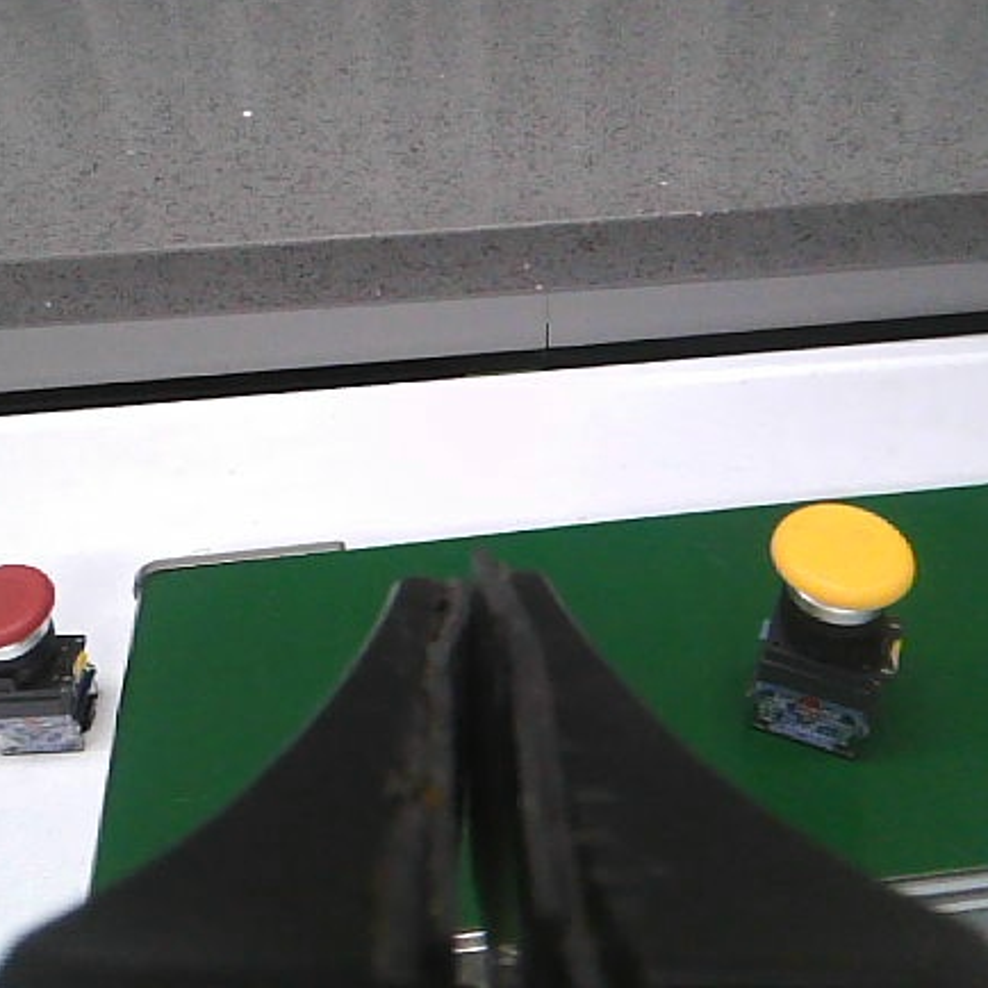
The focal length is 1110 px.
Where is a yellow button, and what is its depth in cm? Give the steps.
Position in the image: (834, 549)
Opposite edges: (772, 556), (911, 556)
Apparent size = 911 − 772 = 139 px
Physical size ≈ 3.8 cm
Distance from the camera = focal length × physical size / apparent size = 1110 × 3.8 / 139 = 30.3 cm
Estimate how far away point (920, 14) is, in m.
0.743
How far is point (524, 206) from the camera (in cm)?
57.4
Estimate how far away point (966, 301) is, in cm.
62.5
